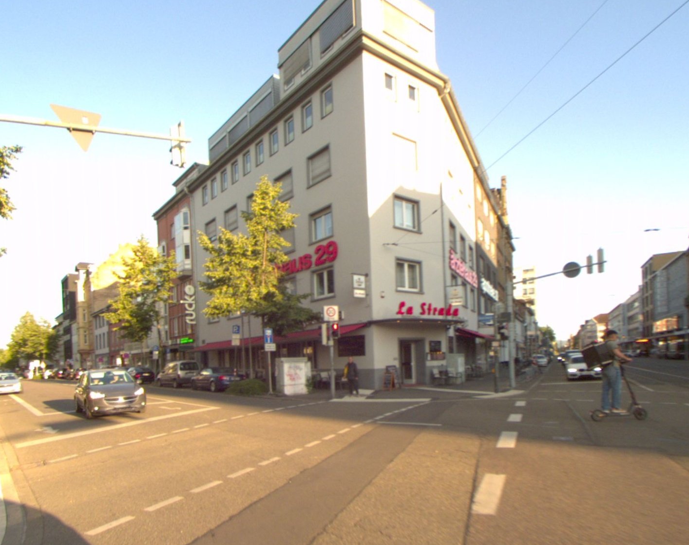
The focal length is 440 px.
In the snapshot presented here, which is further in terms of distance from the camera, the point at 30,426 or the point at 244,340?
the point at 244,340

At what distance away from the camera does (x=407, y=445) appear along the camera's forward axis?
731 cm

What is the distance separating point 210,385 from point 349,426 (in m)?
15.3

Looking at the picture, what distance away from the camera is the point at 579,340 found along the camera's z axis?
371 inches

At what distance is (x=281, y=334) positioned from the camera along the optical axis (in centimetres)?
2227

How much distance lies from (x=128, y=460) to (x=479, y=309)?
3110 cm

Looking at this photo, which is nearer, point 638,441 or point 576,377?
point 638,441

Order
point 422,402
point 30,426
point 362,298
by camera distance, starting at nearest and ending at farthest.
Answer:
point 30,426 → point 422,402 → point 362,298

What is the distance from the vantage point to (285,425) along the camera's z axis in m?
10.4

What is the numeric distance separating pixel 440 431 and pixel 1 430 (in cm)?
1206

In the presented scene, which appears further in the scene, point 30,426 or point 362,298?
point 362,298

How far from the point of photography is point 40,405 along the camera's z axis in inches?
706

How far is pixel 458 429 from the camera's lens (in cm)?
884

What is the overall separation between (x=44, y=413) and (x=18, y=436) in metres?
5.52

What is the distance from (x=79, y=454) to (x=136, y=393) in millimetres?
4953

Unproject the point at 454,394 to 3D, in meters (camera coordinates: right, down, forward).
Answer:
(4.38, 4.92, 17.69)

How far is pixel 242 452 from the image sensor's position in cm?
759

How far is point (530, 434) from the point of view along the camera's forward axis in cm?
810

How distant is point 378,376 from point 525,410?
910 centimetres

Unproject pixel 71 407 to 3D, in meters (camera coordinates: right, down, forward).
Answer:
(-11.21, 5.36, 16.68)

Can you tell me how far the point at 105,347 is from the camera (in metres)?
61.2

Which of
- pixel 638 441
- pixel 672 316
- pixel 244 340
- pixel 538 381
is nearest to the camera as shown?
pixel 638 441

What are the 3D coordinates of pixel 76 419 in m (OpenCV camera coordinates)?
(-8.52, 4.55, 12.85)
